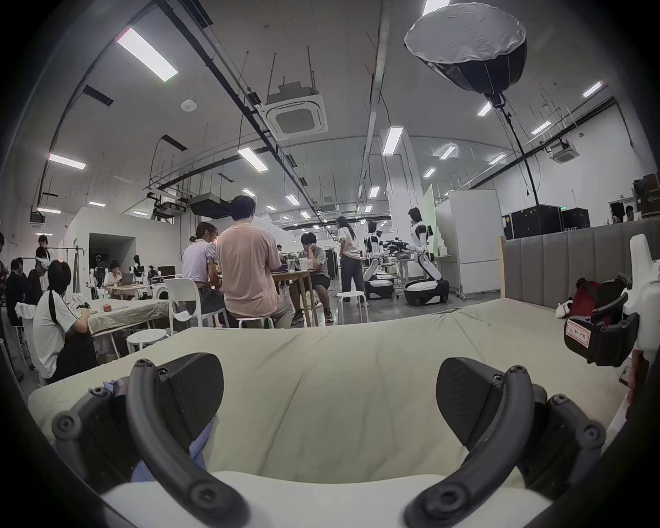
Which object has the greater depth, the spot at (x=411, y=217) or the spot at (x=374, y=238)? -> spot at (x=374, y=238)
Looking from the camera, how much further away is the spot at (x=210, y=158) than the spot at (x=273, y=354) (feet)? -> 15.1
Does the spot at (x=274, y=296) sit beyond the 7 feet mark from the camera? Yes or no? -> No.
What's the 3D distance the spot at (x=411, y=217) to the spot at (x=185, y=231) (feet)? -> 24.6
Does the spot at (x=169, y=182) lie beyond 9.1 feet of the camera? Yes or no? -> Yes.
